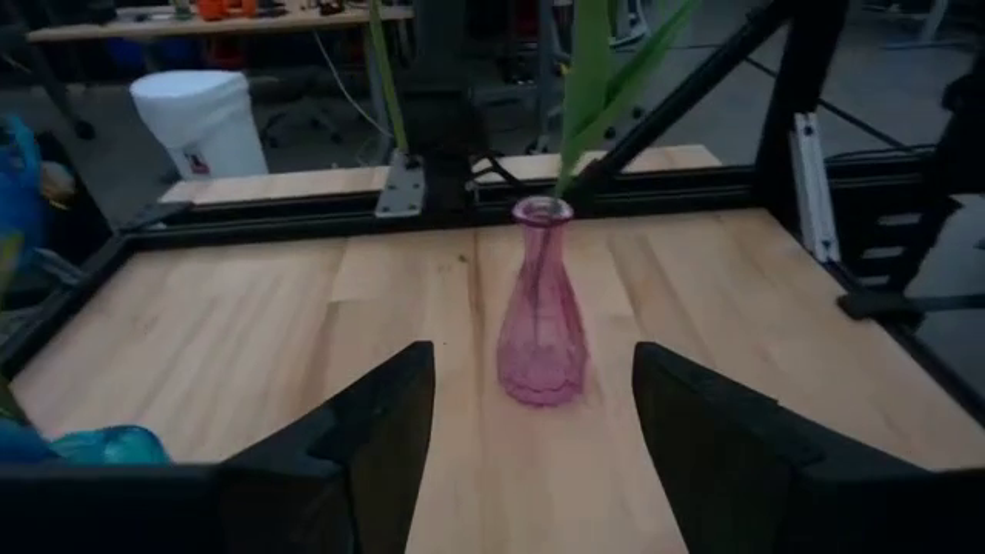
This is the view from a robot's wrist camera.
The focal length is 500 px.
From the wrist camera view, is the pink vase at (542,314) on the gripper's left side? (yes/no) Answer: No
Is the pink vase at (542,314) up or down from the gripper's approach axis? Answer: Down
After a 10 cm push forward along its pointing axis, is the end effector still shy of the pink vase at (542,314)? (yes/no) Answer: Yes
